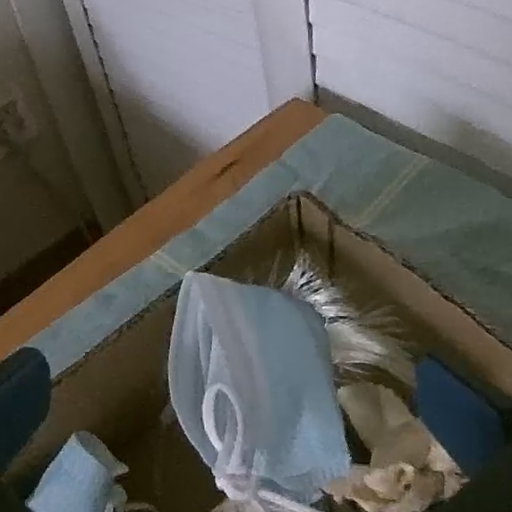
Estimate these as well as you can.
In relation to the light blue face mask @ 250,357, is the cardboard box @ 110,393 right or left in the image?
left

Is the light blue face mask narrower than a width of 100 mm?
yes

